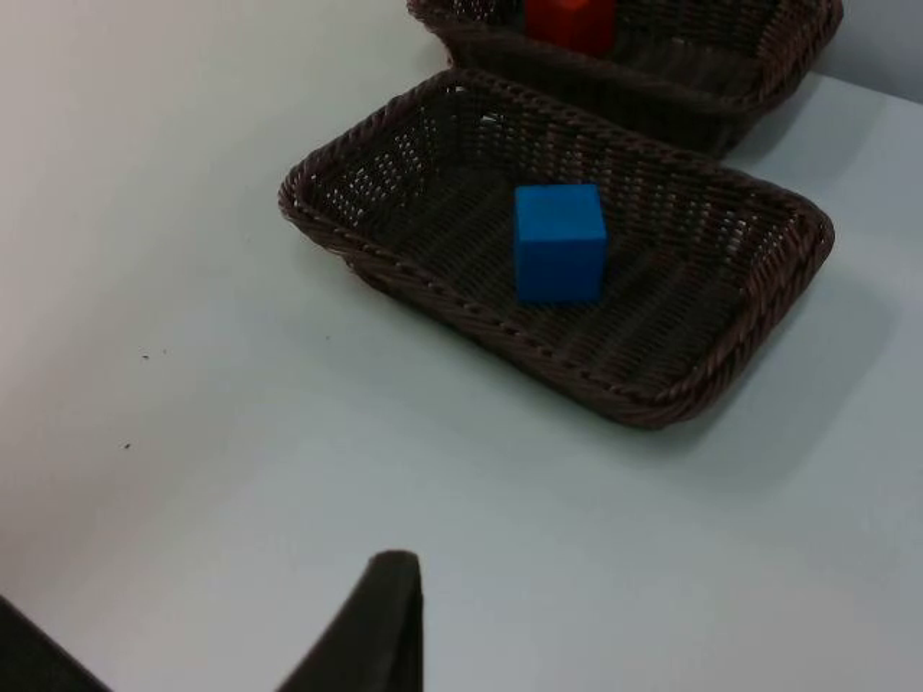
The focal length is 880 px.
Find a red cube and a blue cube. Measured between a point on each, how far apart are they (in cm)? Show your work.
Red cube: at (574, 25), depth ≈ 65.8 cm
Blue cube: at (563, 241), depth ≈ 49.2 cm
Offset across the image ≈ 18.7 cm
Depth offset = 65.8 - 49.2 = 16.6 cm
Total distance = √(offset across the image² + depth offset²) = √(18.7² + 16.6²) = 25.0 cm
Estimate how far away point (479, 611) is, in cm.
41.3
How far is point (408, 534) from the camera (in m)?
0.442
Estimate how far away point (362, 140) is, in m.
0.564
